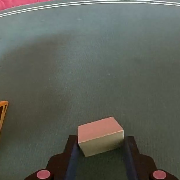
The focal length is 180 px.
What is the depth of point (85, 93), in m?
0.167
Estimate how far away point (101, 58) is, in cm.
19.8
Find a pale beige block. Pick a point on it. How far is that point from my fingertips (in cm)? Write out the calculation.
Where the fingertips would meet: at (101, 142), depth ≈ 12.9 cm
Pale beige block: at (101, 137), depth ≈ 11.4 cm
Ahead = object depth - fingertip depth = 11.4 - 12.9 = -1.5 cm
Right of the fingertips ≈ 0.0 cm
Down from the fingertips ≈ -0.8 cm
Distance = √(ahead² + right² + down²) = √((-1.5)² + 0.0² + (-0.8)²) = 1.7 cm
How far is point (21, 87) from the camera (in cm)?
18.1
